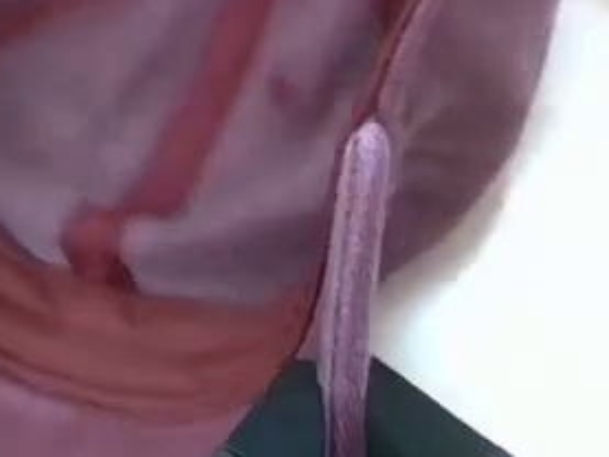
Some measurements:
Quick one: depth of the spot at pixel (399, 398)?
9 cm.
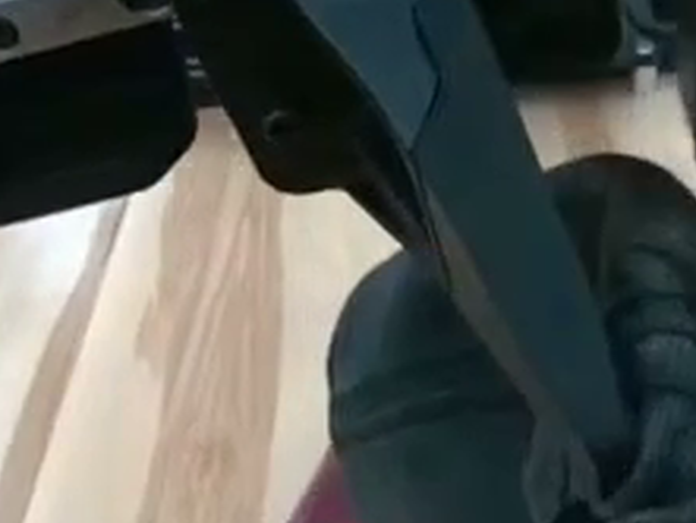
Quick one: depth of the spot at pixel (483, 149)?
10 cm.
